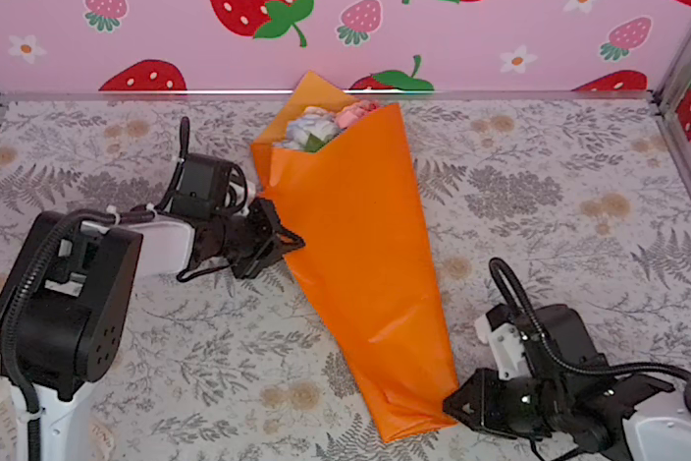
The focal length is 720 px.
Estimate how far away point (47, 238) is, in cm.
60.1
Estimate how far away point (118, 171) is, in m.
1.143
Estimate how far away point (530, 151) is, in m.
1.169
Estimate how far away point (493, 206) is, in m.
1.101
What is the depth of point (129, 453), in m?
0.861
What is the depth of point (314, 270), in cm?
98.6
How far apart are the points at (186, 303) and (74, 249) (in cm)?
37.8
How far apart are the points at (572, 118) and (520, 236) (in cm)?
27.7
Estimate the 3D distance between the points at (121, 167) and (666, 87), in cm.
94.9
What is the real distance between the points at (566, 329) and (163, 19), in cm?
77.5
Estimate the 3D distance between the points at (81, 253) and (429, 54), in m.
0.769
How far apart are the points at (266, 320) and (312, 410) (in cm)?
13.6
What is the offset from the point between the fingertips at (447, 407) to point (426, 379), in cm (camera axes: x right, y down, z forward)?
-2.1, -2.7, 2.3
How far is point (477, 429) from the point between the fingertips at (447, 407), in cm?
9.9
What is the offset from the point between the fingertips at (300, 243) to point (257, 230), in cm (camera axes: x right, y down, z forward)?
-5.8, -2.6, -8.2
